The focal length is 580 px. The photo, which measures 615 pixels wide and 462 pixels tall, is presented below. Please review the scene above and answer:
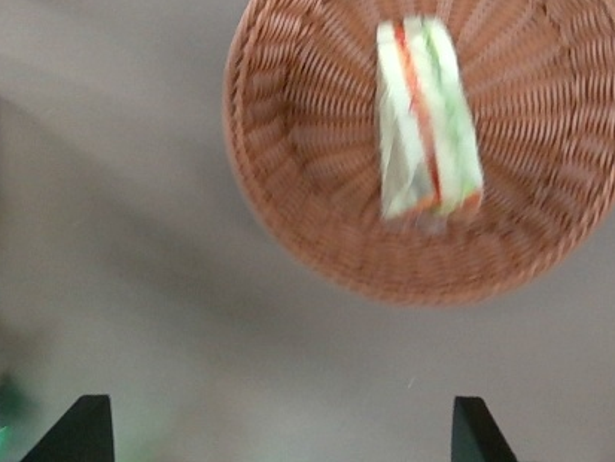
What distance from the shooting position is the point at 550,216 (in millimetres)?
428

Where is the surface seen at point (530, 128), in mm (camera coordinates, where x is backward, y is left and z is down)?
(-427, -169, -77)

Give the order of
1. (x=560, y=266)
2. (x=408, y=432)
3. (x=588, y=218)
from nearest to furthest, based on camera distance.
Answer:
(x=588, y=218) → (x=560, y=266) → (x=408, y=432)

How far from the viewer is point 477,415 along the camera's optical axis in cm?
13.3

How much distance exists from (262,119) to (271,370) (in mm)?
255

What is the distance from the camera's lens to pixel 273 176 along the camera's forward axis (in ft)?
1.487

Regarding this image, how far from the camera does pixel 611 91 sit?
0.385 m

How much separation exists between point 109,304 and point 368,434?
11.27 inches

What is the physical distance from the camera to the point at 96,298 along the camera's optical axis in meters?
0.570

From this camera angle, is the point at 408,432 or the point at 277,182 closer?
the point at 277,182

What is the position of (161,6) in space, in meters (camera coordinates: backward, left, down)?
(-0.452, 0.114, -0.175)

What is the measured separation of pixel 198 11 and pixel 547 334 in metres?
0.400

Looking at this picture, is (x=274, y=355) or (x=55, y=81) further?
(x=274, y=355)

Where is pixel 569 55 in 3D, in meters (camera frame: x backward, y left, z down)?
(-0.406, -0.189, -0.126)

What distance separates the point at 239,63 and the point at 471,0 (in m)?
0.171

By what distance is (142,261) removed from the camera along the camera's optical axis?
0.545 m

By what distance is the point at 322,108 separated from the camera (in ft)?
1.474

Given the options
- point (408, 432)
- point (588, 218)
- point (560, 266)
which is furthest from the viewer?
point (408, 432)

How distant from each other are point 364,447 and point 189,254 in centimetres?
26.4

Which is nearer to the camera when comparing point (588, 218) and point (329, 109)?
point (588, 218)

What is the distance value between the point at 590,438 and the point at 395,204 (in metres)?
0.332

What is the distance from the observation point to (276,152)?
45.3cm

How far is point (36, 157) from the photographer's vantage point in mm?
520
